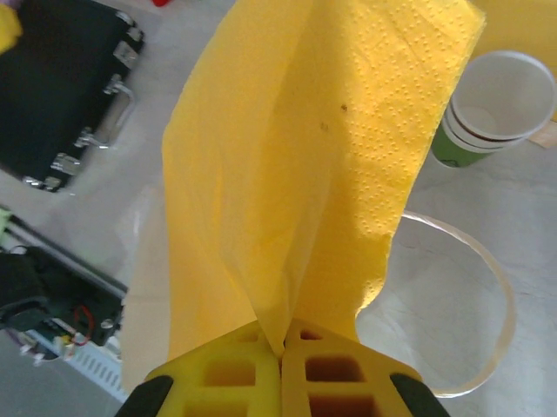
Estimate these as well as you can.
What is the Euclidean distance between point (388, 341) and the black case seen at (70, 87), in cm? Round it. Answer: Looks like 57 cm.
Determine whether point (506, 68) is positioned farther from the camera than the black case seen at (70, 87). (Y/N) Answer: N
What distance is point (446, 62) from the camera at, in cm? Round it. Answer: Point (446, 62) sits about 8 cm away.
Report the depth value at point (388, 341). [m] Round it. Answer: Looks like 0.43 m.
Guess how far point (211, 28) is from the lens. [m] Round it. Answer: It's about 0.55 m away.
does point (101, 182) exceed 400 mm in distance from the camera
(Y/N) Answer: Y
